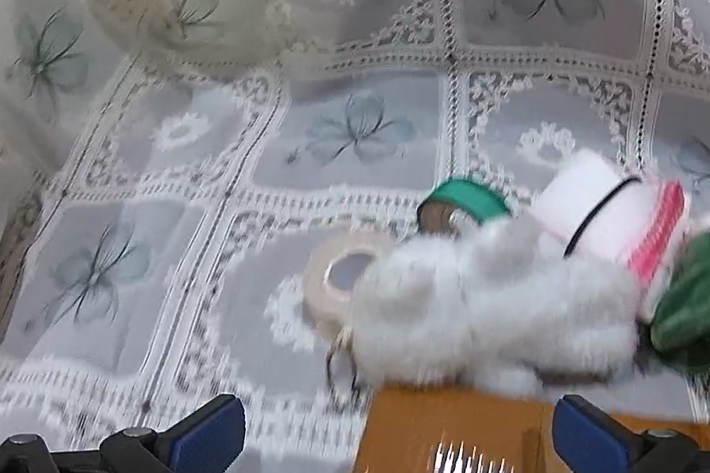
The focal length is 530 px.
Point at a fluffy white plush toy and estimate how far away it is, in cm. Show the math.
Pixel: (480, 311)
Opposite edges: (488, 391), (500, 219)
Size in pixels = sqrt((500 - 488)^2 + (391 - 219)^2) = 172 px
Physical size: about 6.5 cm
Depth = focal length * physical size / size in pixels = 530 * 6.5 / 172 = 20.0 cm
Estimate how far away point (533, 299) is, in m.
0.187
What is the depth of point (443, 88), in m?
0.328
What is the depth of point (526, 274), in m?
0.189
